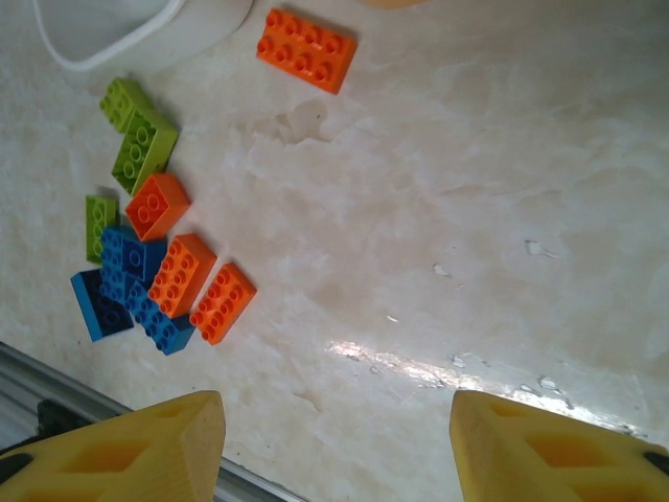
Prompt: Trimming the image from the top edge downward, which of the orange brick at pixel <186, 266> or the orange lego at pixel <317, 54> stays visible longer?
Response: The orange brick

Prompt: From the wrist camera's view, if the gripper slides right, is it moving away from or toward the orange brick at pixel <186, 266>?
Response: Away from

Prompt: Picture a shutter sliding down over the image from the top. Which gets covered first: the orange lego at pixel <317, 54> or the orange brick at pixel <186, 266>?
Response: The orange lego

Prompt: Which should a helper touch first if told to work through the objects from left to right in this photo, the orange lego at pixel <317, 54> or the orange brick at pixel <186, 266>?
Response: The orange brick

